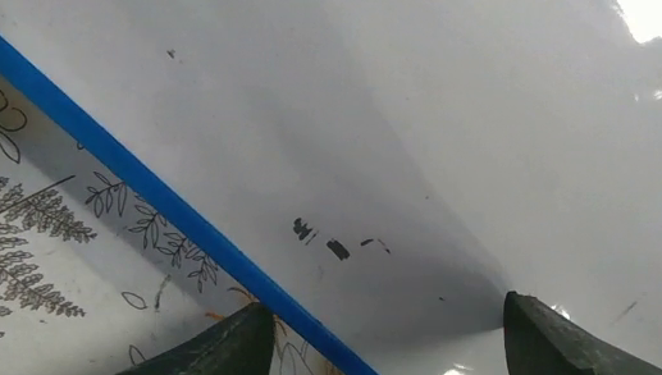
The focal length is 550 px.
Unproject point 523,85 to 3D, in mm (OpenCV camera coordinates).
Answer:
(51, -27, 145)

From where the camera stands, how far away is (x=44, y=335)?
125 millimetres

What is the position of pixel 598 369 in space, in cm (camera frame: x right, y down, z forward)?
(4.4, 3.0, 8.4)

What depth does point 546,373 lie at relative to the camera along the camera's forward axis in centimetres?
10.0

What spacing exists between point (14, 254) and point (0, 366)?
25mm

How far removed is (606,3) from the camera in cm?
14.6

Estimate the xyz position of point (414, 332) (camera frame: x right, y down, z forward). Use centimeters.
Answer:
(2.3, 4.0, 14.8)

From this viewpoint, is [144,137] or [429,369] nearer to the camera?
[144,137]

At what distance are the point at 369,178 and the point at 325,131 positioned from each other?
0.016 m

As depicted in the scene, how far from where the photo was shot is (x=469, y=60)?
141 mm

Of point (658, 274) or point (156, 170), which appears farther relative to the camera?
point (658, 274)

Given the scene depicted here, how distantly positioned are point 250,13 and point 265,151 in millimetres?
31

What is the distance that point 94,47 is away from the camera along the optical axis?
0.406 ft

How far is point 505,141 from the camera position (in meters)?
0.146

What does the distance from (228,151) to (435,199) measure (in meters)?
0.054

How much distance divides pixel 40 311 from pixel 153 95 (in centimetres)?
5.4

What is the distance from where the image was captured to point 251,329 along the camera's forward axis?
0.127 meters

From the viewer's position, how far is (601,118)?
0.151m

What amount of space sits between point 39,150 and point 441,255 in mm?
103

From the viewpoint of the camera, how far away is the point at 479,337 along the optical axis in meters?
0.152
